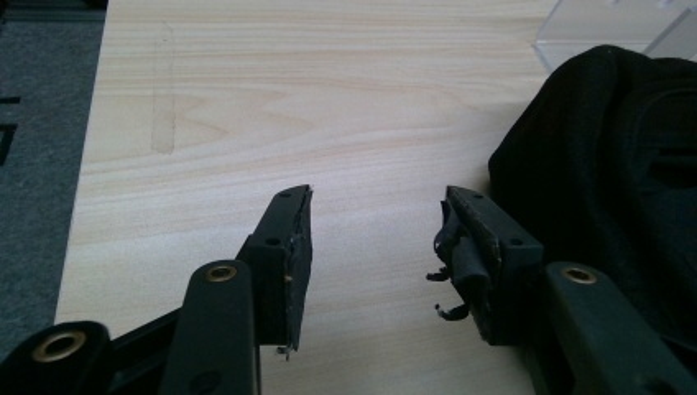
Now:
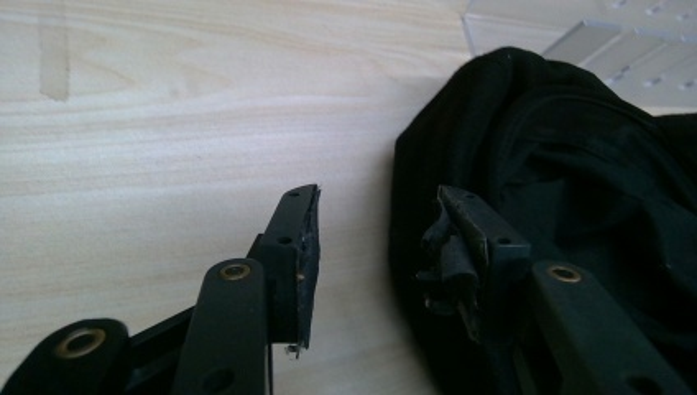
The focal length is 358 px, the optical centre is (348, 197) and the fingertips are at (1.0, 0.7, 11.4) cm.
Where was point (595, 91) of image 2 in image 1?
out of view
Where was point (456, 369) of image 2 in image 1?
out of view
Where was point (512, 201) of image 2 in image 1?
[649, 211]
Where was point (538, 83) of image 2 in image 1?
[647, 79]
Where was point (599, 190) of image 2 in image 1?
out of view
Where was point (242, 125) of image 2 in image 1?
[328, 162]
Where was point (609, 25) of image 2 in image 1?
out of view
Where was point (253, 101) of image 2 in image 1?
[336, 139]
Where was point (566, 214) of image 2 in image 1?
out of view
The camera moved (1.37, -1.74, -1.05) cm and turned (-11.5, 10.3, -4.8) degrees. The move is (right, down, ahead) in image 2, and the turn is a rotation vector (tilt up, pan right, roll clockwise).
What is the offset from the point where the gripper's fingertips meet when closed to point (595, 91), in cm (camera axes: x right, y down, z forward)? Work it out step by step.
Same point in image 1: out of view, so can't triangulate
Depth ≈ 18.6 cm
Right of the camera ≈ 13.0 cm
Down from the camera ≈ -5.6 cm
Offset = (right, down, depth) - fingertips = (13.0, -5.6, 18.6) - (1.0, 0.7, 11.4) = (12.0, -6.3, 7.2) cm
Is that point where the fingertips would close? no
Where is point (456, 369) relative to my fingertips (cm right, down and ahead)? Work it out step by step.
Same point in image 1: out of view, so can't triangulate
Depth ≈ 14.4 cm
Right of the camera = (x - centre x) × depth / focal length = (456 - 348) × 14.4 / 358 = 4.3 cm
Down from the camera = (y - centre y) × depth / focal length = (369 - 197) × 14.4 / 358 = 6.9 cm
Offset = (right, down, depth) - fingertips = (4.3, 6.9, 14.4) - (1.0, 0.7, 11.4) = (3.3, 6.2, 3.0) cm
Is that point where the fingertips would close? no
